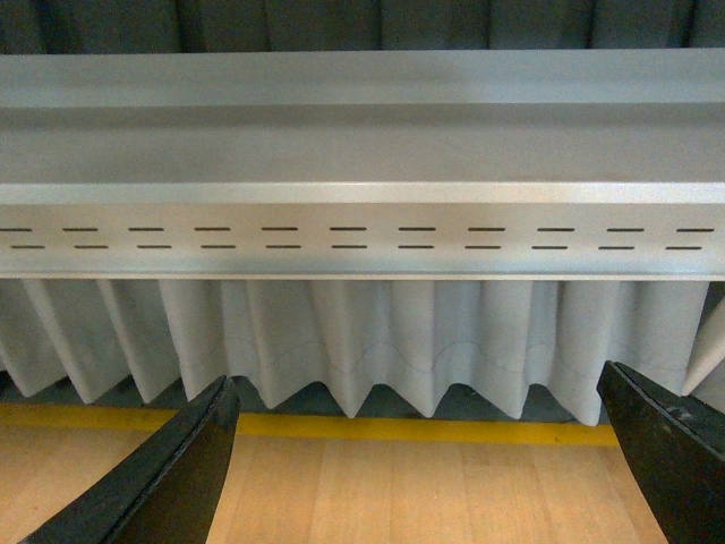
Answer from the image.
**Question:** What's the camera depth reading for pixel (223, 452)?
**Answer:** approximately 89 mm

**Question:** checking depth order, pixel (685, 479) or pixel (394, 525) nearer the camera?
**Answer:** pixel (685, 479)

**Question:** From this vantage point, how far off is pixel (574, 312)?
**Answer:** approximately 708 mm

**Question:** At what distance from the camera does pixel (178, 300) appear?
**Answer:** approximately 704 mm

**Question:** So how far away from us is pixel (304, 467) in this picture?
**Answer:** approximately 728 mm

